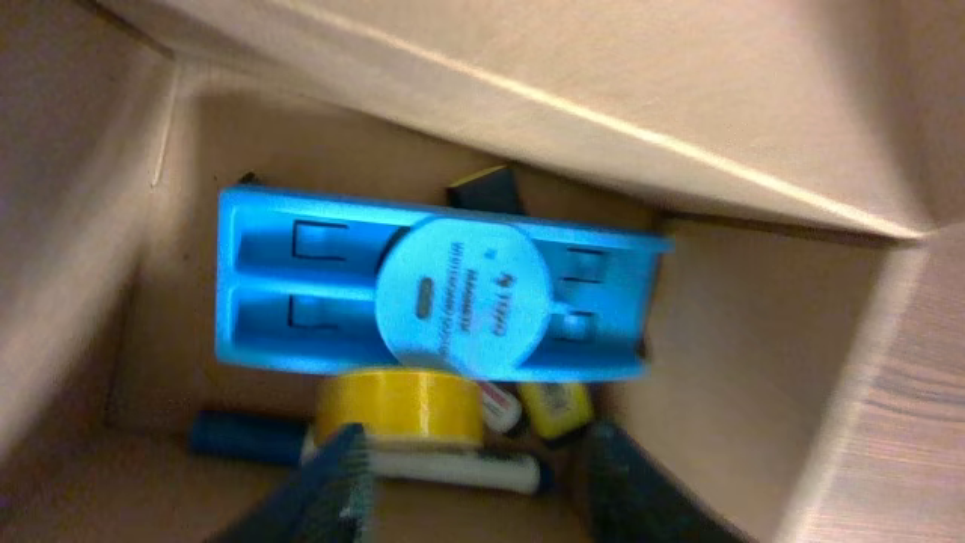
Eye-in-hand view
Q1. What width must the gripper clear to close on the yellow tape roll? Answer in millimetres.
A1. approx. 21 mm

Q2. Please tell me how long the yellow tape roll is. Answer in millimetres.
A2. approx. 51 mm

